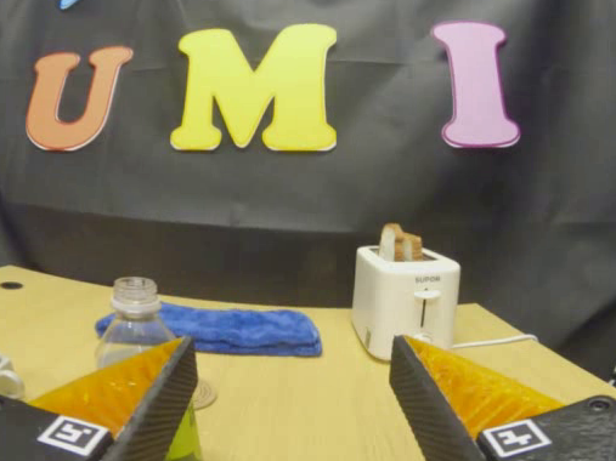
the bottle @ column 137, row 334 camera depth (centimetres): 21
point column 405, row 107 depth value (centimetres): 70
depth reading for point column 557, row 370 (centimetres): 42
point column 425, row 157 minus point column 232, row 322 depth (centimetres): 11
